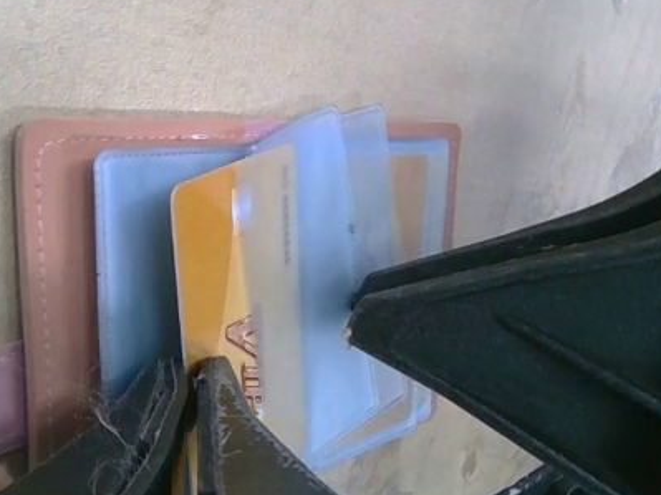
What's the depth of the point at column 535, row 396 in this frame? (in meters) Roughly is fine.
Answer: ~0.17 meters
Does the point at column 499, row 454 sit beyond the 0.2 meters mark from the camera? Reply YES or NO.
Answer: YES
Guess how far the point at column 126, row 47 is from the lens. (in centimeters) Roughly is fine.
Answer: ~14 centimeters
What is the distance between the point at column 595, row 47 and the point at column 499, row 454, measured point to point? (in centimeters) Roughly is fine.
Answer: ~19 centimeters
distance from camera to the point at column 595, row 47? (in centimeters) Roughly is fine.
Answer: ~35 centimeters
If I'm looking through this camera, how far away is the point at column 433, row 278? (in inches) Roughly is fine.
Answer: ~8 inches
